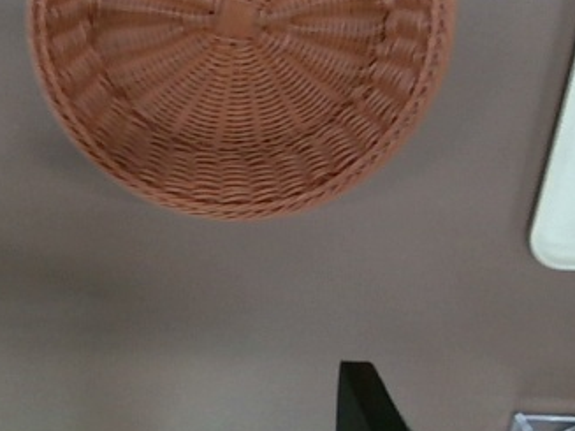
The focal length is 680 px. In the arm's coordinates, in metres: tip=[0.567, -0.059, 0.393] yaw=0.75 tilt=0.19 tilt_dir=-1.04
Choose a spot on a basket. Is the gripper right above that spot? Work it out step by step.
Basket: at (243, 4)
Spot straight below the gripper: (194, 50)
Offset right in the image ≈ 0.037 m
Offset up in the image ≈ 0.035 m
Image right, in the arm's axes = (cos(yaw), sin(yaw)) = (cos(0.75), sin(0.75)) = (0.732, 0.682)
Image up, in the arm's axes = (-sin(yaw), cos(yaw)) = (-0.682, 0.732)
Move = offset right × image right + offset up × image up = 0.037 × (0.732, 0.682) + 0.035 × (-0.682, 0.732) = (0.003, 0.051) m
Target = tip + move = (0.567, -0.059) + (0.003, 0.051) = (0.570, -0.008) m
Length of the move = √(0.003² + 0.051²) = 0.051 m
Lined up (within 0.02 m)? 0.051 ≥ 0.02, so no
